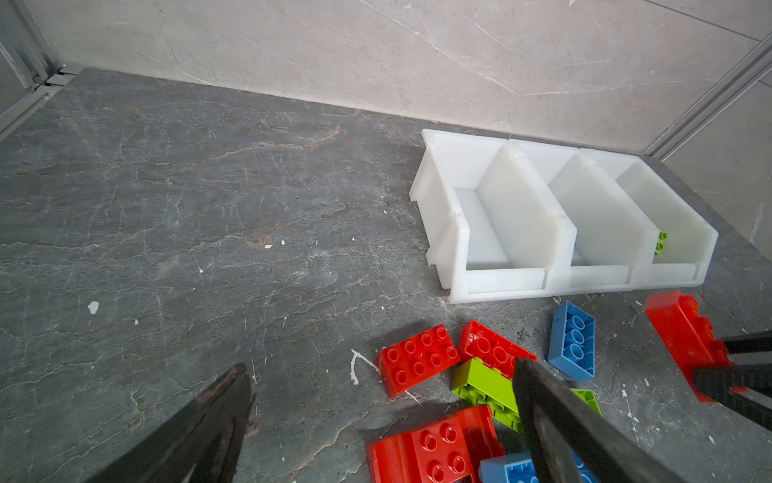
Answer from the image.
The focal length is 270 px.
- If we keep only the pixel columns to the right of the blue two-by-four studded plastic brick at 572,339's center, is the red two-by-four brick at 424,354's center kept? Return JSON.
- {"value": "no"}
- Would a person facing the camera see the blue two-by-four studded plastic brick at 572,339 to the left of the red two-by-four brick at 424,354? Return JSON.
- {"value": "yes"}
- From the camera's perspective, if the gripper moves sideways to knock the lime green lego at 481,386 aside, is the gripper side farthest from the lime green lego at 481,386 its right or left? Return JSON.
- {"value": "left"}
